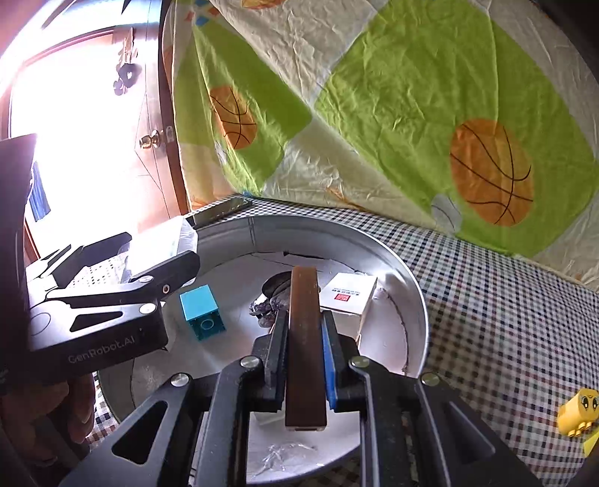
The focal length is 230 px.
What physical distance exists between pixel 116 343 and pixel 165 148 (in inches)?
28.36

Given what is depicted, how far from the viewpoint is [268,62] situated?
32.8 cm

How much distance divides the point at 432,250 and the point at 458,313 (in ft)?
0.42

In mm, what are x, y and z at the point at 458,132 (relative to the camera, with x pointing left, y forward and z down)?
(-219, 232, -177)

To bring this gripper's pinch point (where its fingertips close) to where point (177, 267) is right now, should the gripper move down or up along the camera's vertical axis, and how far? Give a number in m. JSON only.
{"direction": "up", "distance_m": 0.031}

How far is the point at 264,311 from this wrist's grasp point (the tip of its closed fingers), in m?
0.07

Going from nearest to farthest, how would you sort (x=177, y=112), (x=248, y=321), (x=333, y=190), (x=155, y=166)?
(x=248, y=321) < (x=333, y=190) < (x=177, y=112) < (x=155, y=166)

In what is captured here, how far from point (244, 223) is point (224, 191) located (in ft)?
1.23

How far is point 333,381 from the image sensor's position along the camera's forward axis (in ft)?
0.23

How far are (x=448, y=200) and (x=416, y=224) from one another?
7.7 centimetres

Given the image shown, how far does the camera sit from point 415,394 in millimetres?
62

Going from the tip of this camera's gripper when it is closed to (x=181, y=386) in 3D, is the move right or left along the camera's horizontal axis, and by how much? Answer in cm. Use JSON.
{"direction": "left", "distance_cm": 4.2}

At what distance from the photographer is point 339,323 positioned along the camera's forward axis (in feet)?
0.52

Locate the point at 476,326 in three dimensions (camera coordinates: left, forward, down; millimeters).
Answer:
(-186, 185, 73)

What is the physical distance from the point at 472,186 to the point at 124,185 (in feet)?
4.06

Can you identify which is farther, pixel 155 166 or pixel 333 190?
pixel 155 166

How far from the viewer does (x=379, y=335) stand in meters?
0.18

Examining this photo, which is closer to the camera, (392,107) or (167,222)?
(167,222)

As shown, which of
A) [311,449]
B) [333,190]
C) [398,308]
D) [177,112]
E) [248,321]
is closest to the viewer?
[311,449]

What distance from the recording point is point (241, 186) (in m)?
0.53

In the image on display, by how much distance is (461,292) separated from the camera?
23.1 cm

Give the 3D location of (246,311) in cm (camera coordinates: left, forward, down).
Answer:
(5.7, 22.6, 5.4)

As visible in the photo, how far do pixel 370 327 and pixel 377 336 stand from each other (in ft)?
0.04

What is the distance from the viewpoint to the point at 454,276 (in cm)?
25.7

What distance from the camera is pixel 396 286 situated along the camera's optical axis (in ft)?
0.63

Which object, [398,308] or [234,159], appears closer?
[398,308]

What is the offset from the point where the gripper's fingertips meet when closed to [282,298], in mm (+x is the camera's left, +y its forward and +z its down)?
(17, 51, -5)
